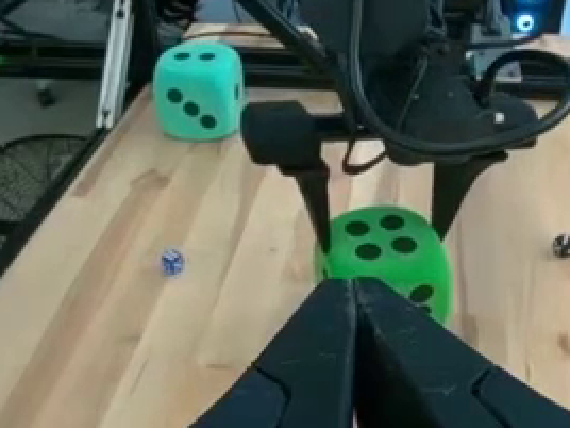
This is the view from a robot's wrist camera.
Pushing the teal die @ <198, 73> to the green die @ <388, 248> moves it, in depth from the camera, closer
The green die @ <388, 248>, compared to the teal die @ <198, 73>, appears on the right side in the image.
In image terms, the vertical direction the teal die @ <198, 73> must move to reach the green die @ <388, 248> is down.
